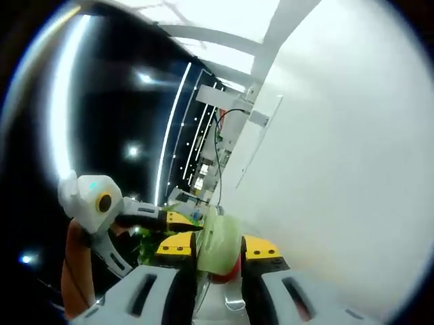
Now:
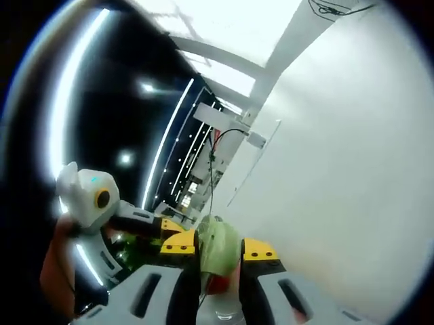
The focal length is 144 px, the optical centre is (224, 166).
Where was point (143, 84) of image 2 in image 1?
[140, 77]
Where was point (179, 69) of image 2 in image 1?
[175, 55]
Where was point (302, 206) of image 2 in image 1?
[307, 194]
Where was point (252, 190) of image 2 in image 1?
[258, 172]
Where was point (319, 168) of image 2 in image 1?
[324, 149]
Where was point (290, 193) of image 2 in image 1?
[295, 177]
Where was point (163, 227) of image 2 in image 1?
[168, 221]
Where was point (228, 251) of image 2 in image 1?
[227, 248]
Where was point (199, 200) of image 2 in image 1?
[212, 181]
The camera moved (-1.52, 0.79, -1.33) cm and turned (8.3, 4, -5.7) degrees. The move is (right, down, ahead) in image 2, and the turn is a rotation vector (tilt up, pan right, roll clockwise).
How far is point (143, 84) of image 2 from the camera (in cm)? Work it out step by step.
In image 1: (140, 77)
Lens distortion: too large to triangulate
Depth ≈ 225.3 cm
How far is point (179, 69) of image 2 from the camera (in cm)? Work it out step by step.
In image 1: (175, 55)
Lens distortion: too large to triangulate
Depth ≈ 287.4 cm
